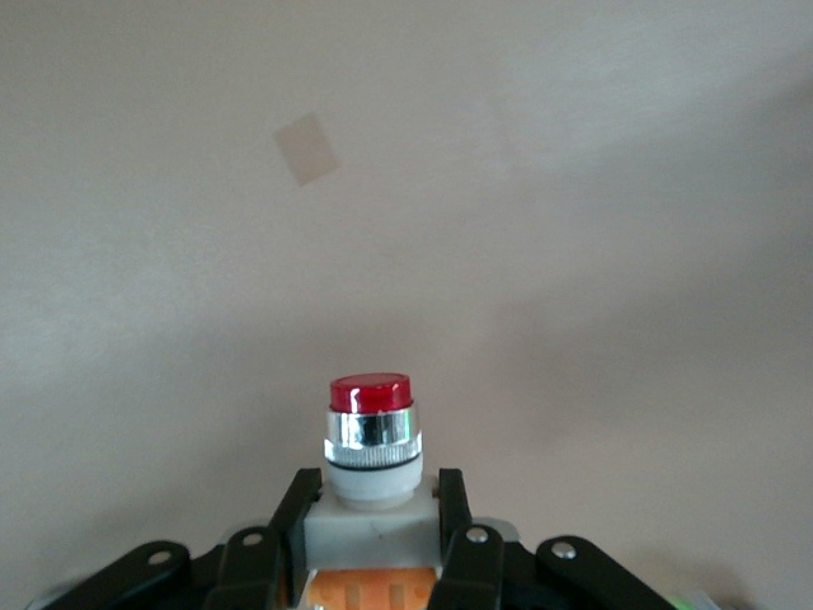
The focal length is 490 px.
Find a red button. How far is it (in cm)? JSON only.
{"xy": [371, 393], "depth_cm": 14.7}
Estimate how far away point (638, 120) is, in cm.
24.2
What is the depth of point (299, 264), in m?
0.25
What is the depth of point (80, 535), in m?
0.27
